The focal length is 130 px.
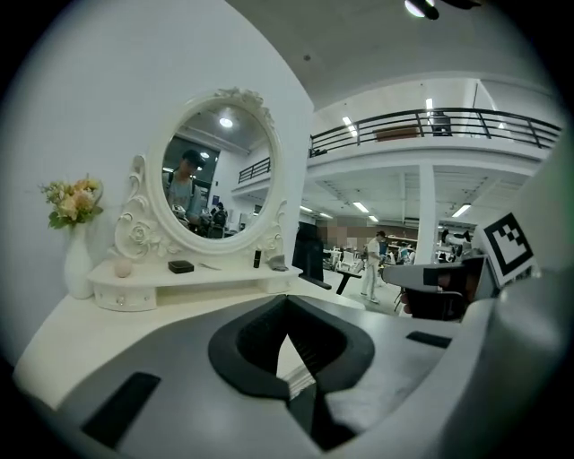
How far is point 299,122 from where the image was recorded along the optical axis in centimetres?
72.1

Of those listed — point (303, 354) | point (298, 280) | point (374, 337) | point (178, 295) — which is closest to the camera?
point (374, 337)

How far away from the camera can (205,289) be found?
16.78 inches

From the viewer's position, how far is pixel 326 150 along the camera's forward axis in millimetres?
3019

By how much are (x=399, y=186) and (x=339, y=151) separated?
1.688 metres

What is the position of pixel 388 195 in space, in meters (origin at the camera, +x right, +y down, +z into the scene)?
(2.997, -0.987, 3.364)

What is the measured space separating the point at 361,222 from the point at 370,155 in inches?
133.60

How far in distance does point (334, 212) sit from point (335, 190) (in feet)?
4.714

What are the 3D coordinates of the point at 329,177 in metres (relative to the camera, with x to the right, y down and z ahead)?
(1.010, -1.228, 2.972)

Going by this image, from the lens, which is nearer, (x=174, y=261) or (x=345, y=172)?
(x=174, y=261)

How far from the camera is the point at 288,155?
67.7cm

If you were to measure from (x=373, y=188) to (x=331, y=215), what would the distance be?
6.950 feet

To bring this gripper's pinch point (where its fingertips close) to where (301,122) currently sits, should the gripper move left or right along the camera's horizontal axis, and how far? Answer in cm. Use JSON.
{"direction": "right", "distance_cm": 9.2}

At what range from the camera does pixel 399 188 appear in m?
2.727

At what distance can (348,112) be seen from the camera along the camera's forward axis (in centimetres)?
339.6

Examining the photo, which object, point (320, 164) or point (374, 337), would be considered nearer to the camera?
point (374, 337)

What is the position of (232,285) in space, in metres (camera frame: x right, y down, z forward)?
(-0.213, 0.223, 0.497)

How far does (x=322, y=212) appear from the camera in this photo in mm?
5073

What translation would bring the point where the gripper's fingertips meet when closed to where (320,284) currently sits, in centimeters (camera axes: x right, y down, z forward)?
(20.4, 28.8, 68.0)

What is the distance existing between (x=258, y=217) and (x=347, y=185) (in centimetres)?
356.9

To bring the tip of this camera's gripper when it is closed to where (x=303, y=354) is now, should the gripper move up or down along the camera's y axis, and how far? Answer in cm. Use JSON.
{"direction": "down", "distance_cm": 3.9}

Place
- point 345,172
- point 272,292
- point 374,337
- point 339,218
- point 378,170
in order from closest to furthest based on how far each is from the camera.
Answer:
point 374,337 < point 272,292 < point 378,170 < point 345,172 < point 339,218

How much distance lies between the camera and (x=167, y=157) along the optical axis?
32.5 centimetres

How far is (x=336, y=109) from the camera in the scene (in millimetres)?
3420

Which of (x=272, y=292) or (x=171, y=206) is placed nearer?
(x=171, y=206)

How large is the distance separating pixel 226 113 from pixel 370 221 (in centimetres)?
613.6

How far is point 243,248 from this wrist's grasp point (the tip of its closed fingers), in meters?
0.460
